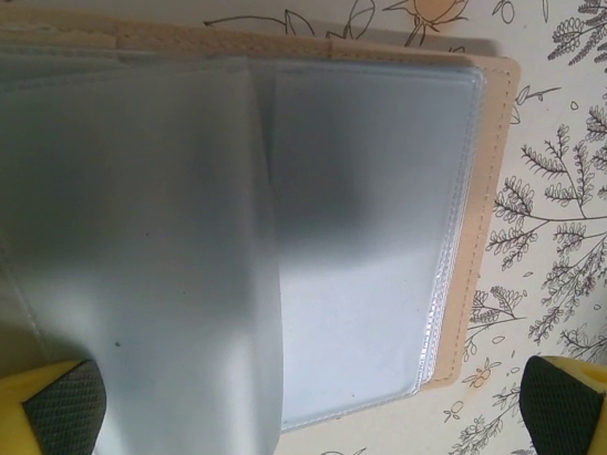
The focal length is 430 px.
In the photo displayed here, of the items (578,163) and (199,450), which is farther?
(578,163)

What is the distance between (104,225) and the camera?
0.271ft

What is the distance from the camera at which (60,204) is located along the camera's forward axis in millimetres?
79

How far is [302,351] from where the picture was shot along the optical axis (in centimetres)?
11.5

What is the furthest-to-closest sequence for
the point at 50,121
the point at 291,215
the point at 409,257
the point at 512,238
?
the point at 512,238
the point at 409,257
the point at 291,215
the point at 50,121

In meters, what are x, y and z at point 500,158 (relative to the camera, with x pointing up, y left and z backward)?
(0.021, -0.061, -0.133)

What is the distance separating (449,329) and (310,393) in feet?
0.18

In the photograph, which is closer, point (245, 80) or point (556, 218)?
point (245, 80)

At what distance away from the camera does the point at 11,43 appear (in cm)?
7.0

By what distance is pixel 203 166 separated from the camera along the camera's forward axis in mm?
83

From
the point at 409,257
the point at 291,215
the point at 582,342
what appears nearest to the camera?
the point at 291,215

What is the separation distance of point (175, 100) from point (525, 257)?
133 mm

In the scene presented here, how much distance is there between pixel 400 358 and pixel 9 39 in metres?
0.12

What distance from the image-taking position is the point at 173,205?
8.4 cm

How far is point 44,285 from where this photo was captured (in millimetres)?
85

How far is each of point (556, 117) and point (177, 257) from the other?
0.12 m

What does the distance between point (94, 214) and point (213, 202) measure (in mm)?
22

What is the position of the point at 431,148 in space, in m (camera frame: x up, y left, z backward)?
(0.020, -0.033, -0.110)

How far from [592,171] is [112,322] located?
0.538 ft

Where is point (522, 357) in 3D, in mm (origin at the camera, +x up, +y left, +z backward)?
(-53, -89, -176)

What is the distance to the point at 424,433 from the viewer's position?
16.3cm

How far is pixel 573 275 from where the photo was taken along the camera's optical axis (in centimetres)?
17.2
